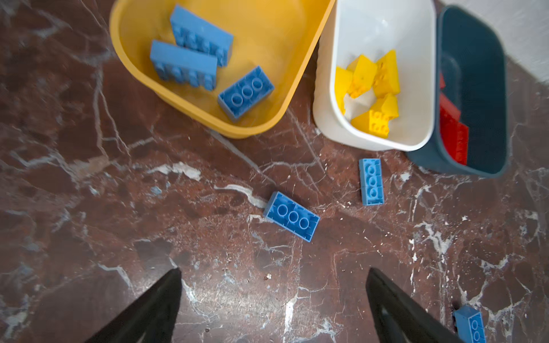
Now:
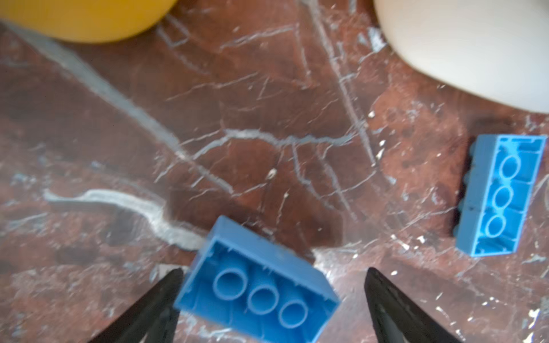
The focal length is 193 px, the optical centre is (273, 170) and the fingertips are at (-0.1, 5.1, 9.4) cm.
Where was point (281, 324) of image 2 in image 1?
[300, 227]
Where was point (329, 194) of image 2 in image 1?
[310, 184]
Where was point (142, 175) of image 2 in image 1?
[245, 179]
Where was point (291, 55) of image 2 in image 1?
[291, 137]
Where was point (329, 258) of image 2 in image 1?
[314, 212]
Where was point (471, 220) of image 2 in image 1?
[364, 191]
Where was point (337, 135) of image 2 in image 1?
[309, 162]
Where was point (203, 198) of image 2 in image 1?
[266, 187]
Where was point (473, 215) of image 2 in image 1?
[363, 189]
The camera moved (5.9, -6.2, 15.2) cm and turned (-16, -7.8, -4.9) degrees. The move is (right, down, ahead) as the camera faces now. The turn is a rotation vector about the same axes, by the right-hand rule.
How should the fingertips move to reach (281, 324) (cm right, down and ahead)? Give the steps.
Match in image 1: (300, 227)
Lens distortion: small
Without the rotation = (300, 227) rotated by (16, 7.8, 4.9) degrees = (323, 175)
Parallax in y = 175 - 324 = -149 px
Pixels from centre = 175 - 170 = 5 px
Depth = (focal length * move down - pixels from centre * move ahead) / parallax = (193 * (-6.2) - 5 * 15.2) / (-149) = (-1196.6 - 76) / (-149) = -1272.6 / (-149) = 8.5 cm
Right of the camera ≈ 0.4 cm
Down from the camera ≈ 6.3 cm
Offset = (right, down, depth) - fingertips = (0.4, 6.3, 8.5) - (-0.1, 5.1, 9.4) = (0.5, 1.2, -0.9) cm
Between the fingers? yes
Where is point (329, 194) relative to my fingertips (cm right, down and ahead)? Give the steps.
Match in image 1: (310, 184)
Lens distortion: small
Without the rotation = (310, 184) rotated by (16, 7.8, 4.9) degrees = (340, 134)
Parallax in y = 134 - 194 = -60 px
Pixels from centre = 134 - 170 = -36 px
Depth = (focal length * move down - pixels from centre * move ahead) / parallax = (193 * (-6.2) - (-36) * 15.2) / (-60) = (-1196.6 - (-547.2)) / (-60) = -649.4 / (-60) = 10.8 cm
Right of the camera ≈ 3.2 cm
Down from the camera ≈ 1.2 cm
Offset = (right, down, depth) - fingertips = (3.2, 1.2, 10.8) - (-0.1, 5.1, 9.4) = (3.3, -3.9, 1.4) cm
Between the fingers? no
